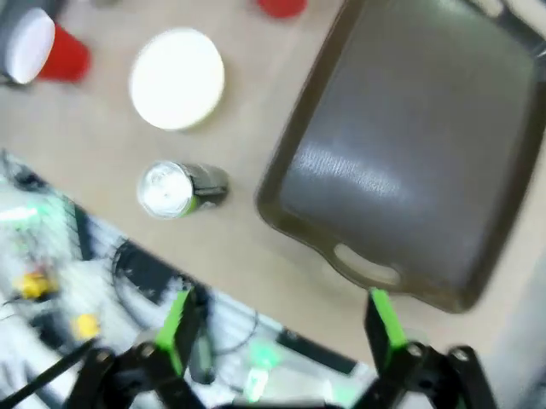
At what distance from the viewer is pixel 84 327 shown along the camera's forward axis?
62.0cm

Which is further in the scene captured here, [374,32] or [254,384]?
[254,384]

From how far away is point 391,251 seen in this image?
1.111 ft

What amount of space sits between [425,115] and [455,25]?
134mm

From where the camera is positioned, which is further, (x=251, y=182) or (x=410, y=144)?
(x=251, y=182)

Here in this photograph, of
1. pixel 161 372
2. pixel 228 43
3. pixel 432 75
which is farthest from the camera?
pixel 228 43

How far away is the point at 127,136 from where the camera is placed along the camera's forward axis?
0.391 m

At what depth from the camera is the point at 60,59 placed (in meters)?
0.311

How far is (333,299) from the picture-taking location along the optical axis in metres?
0.361

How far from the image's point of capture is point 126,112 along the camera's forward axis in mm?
387

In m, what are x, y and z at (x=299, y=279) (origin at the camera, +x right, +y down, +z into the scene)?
(0.031, 0.083, 0.367)

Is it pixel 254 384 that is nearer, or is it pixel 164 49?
pixel 164 49

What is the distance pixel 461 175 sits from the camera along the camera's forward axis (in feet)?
1.020

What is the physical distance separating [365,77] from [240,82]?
149 millimetres

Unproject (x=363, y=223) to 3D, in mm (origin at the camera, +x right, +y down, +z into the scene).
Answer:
(101, 14, 342)

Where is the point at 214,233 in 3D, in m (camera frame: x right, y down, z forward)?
(-0.074, 0.028, 0.383)

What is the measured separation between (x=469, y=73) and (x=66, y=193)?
607mm

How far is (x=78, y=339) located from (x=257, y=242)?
0.646 m

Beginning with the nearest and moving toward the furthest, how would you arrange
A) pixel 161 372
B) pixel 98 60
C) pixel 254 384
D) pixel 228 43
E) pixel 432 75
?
pixel 161 372 → pixel 432 75 → pixel 228 43 → pixel 98 60 → pixel 254 384

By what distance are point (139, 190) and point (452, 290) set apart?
427 millimetres

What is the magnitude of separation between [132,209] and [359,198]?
0.302 metres

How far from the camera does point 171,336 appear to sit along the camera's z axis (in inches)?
3.94

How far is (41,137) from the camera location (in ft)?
1.412
